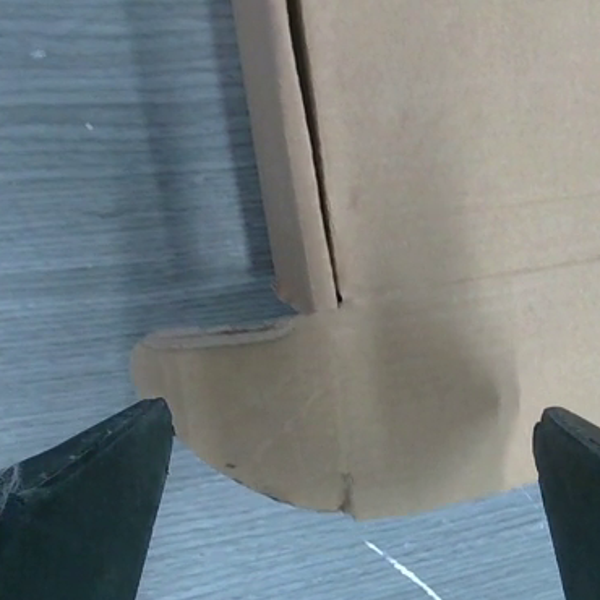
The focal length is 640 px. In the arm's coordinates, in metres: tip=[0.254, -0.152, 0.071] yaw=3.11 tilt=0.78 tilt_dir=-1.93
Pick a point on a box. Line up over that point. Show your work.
Box: pixel (570, 175)
Going straight down, the gripper lands at: (346, 409)
Error right in the picture ≈ 0.055 m
Error up in the picture ≈ 0.055 m
Picture right, in the arm's axes = (cos(yaw), sin(yaw)) = (cos(3.11), sin(3.11)) = (-1.000, 0.032)
Picture up, in the arm's axes = (-sin(yaw), cos(yaw)) = (-0.032, -1.000)
Move = error right · picture right + error up · picture up = 0.055 · (-1.000, 0.032) + 0.055 · (-0.032, -1.000) = (-0.057, -0.053) m
Target = tip + move = (0.254, -0.152) + (-0.057, -0.053) = (0.197, -0.205) m
Distance to move = √((-0.057)² + (-0.053)²) = 0.078 m
Lined up before the move (within 0.02 m)? 0.078 ≥ 0.02, so no
